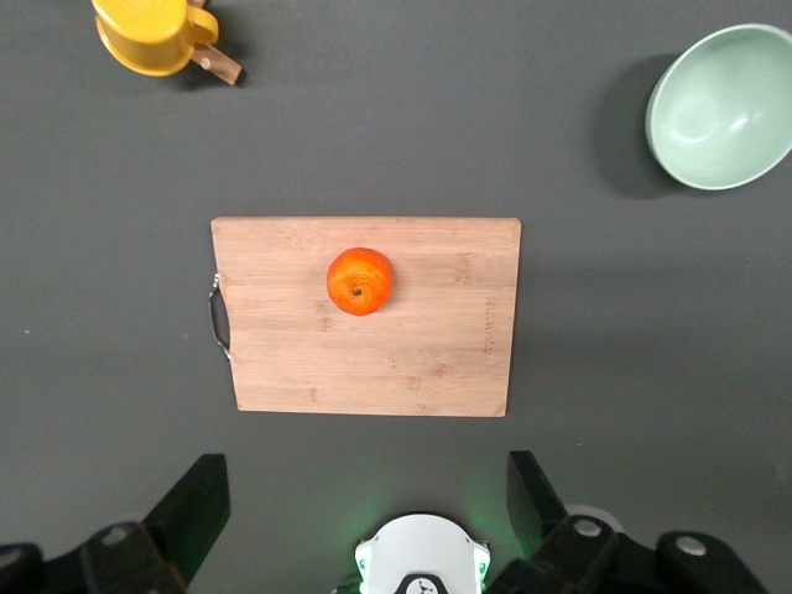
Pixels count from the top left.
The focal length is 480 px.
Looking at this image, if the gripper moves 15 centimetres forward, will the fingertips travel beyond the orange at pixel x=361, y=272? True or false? False.
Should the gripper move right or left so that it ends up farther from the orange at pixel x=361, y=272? right
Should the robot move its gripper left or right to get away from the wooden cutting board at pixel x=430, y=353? left
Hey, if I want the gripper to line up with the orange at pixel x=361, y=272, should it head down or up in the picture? up
